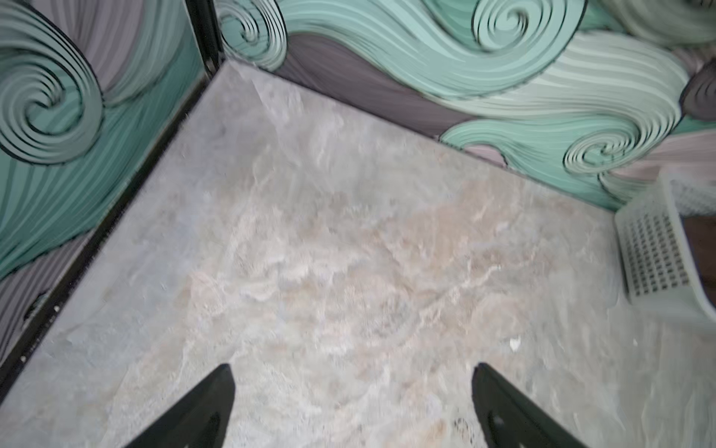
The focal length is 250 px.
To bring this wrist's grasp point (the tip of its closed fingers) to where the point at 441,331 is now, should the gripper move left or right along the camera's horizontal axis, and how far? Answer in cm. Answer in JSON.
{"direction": "right", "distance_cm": 12.6}

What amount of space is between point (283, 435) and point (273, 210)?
250 mm

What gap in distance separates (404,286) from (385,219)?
100mm

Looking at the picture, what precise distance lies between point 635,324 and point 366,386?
503mm

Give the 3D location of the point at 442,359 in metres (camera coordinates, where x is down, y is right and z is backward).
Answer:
(0.163, 0.122, -0.339)

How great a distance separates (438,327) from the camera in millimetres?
353

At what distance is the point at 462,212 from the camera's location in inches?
17.23

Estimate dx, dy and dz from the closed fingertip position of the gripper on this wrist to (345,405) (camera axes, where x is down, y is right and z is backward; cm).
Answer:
(14.0, -0.7, -19.9)

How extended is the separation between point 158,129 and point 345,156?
30.0cm

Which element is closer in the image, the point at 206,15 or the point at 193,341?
the point at 193,341

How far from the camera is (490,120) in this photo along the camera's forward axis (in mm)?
461

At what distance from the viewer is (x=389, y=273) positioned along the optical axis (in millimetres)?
365

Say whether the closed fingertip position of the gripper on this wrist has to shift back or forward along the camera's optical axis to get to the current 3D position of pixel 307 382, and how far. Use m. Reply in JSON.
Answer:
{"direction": "forward", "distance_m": 0.198}

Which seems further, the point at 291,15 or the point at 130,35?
the point at 291,15

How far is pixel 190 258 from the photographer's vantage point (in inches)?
12.14

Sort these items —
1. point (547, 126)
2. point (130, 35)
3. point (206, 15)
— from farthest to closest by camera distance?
point (547, 126)
point (206, 15)
point (130, 35)

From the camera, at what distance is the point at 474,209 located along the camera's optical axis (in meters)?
0.448

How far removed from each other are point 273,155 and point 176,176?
0.132 m

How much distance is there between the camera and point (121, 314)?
0.273m

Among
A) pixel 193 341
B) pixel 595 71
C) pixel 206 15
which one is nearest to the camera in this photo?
pixel 193 341

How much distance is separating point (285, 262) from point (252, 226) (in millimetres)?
66

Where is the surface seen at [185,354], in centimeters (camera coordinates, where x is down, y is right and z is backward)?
(12.6, -18.3, -27.4)

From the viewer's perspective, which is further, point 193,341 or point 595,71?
point 595,71

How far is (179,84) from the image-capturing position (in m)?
0.417

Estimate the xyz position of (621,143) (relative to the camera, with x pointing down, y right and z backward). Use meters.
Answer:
(-0.144, 0.479, -0.446)

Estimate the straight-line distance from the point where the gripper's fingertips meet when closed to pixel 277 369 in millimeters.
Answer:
235

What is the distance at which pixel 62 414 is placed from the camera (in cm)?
23.5
